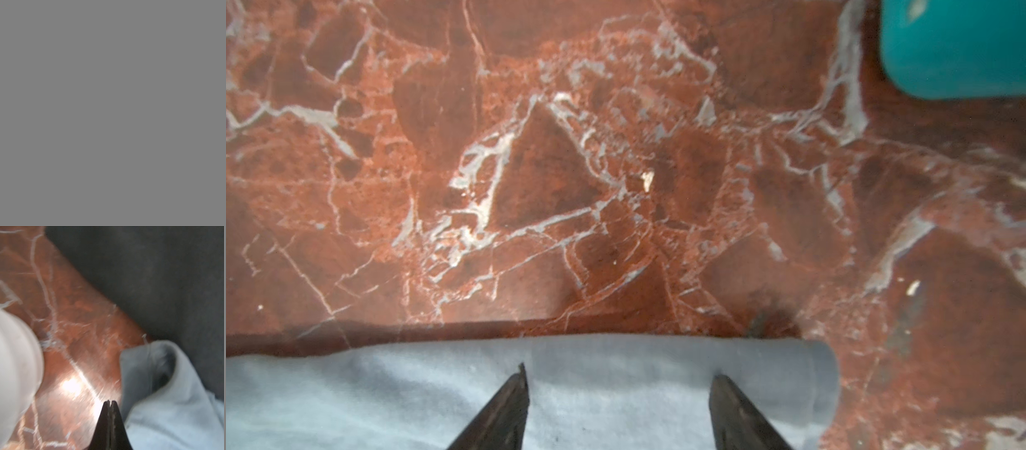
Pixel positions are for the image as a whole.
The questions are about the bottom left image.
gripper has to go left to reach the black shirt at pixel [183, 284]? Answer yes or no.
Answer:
No.
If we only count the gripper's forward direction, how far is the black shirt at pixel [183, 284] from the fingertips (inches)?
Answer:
0.9 inches.
